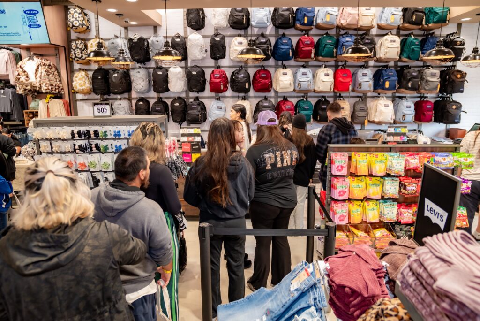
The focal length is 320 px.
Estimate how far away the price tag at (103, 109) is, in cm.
391.6
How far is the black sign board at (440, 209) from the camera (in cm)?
133.3
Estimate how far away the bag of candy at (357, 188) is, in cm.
316.2
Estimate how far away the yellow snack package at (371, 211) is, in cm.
320.3
